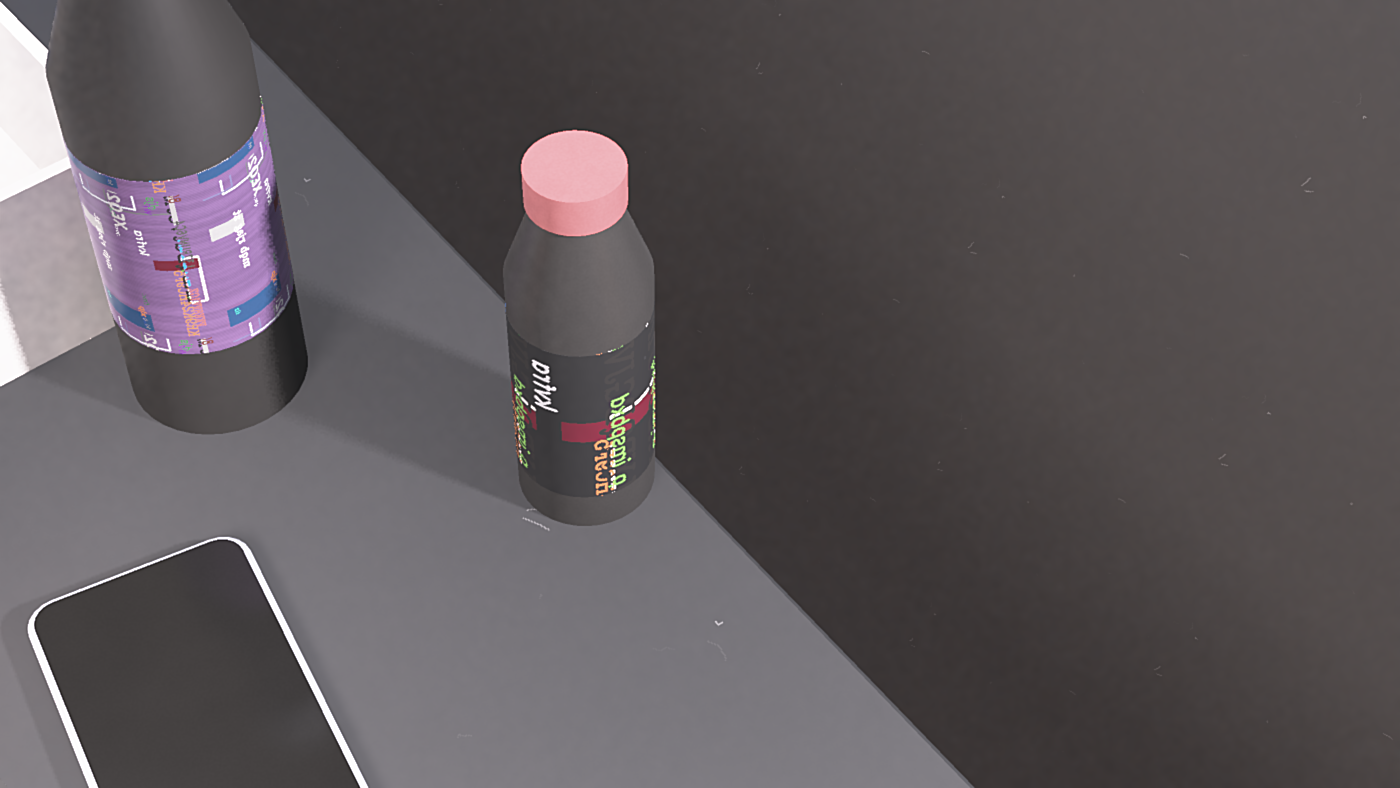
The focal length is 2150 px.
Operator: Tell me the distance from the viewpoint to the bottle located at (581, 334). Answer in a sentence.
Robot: The camera sees the bottle located at (581, 334) at a depth of 629 millimetres.
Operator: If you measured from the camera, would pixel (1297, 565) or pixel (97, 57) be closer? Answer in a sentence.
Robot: Depth-wise, of pixel (1297, 565) and pixel (97, 57), the nearer is pixel (97, 57).
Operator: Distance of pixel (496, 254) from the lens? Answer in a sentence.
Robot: In this image, the depth of pixel (496, 254) is roughly 1508 millimetres.
